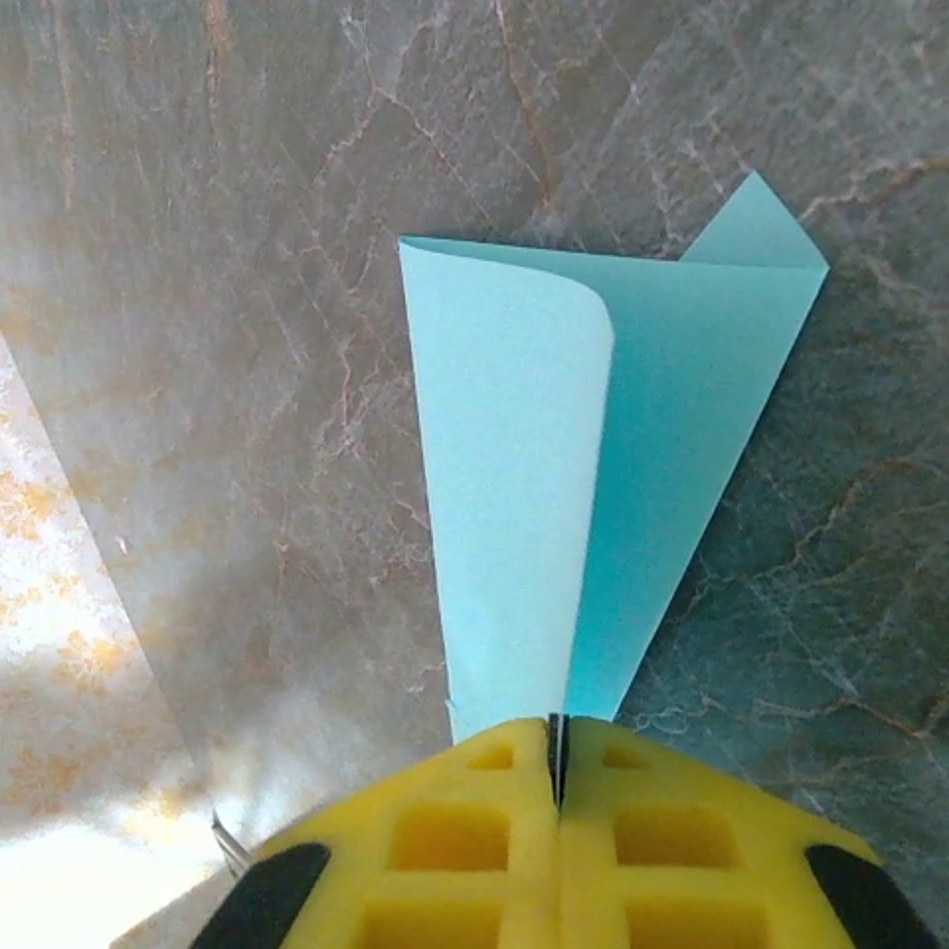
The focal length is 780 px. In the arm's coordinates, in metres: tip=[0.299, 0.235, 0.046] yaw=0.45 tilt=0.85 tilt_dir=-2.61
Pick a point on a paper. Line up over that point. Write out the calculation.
Paper: at (594, 386)
Where the gripper would land: (719, 649)
Gap right in the picture: about -0.021 m
Gap up in the picture: about 0.035 m
Picture right, in the arm's axes = (cos(yaw), sin(yaw)) = (cos(0.45), sin(0.45)) = (0.900, 0.435)
Picture up, in the arm's axes = (-sin(yaw), cos(yaw)) = (-0.435, 0.900)
Move = gap right * picture right + gap up * picture up = -0.021 * (0.900, 0.435) + 0.035 * (-0.435, 0.900) = (-0.034, 0.022) m
New position = tip + move = (0.299, 0.235) + (-0.034, 0.022) = (0.265, 0.257) m
Length of the move = sqrt((-0.034)^2 + 0.022^2) = 0.040 m
Lined up to begin with (within 0.02 m)? 0.040 >= 0.02, so no
